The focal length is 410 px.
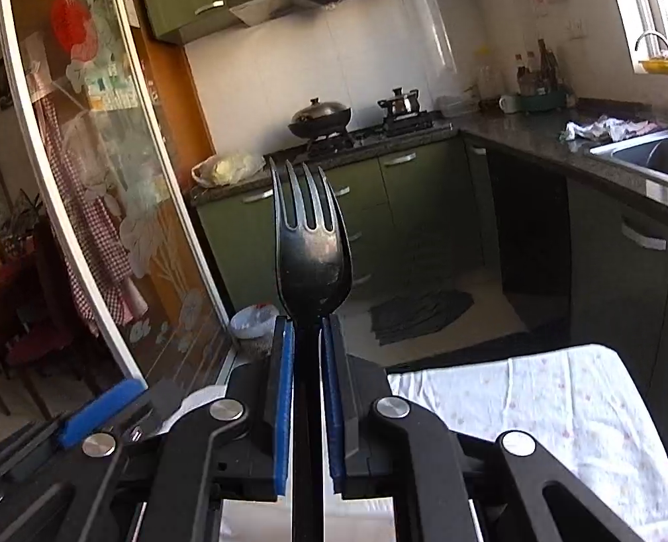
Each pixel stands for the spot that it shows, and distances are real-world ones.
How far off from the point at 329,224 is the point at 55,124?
4.061ft

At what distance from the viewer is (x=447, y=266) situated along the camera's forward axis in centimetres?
196.1

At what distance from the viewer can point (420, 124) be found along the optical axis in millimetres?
1864

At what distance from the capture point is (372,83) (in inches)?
82.74

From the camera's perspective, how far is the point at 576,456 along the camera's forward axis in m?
0.307

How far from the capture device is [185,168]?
6.036ft

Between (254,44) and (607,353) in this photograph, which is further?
(254,44)

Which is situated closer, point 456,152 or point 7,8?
point 7,8

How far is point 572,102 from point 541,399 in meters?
1.607

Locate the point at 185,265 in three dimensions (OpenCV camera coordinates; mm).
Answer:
(-644, -19, 1691)

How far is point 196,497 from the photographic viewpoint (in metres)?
0.059

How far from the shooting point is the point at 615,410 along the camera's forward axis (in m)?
0.332

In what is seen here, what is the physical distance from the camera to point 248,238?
1888 millimetres

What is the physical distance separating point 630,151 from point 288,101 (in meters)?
1.815

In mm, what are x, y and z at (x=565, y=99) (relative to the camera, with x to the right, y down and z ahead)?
(1048, -727, 1490)

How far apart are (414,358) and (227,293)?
38.82 inches

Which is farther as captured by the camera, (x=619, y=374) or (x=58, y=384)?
(x=58, y=384)

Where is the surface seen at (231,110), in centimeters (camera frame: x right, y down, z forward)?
(-58.2, -91.4, 216.0)

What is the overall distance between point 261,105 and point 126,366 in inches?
64.27

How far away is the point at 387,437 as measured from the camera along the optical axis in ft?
0.260

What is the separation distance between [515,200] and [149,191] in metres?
1.382

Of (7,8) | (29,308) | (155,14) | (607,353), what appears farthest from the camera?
(29,308)

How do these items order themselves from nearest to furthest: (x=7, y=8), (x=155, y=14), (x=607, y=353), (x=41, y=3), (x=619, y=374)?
(x=619, y=374)
(x=607, y=353)
(x=7, y=8)
(x=41, y=3)
(x=155, y=14)
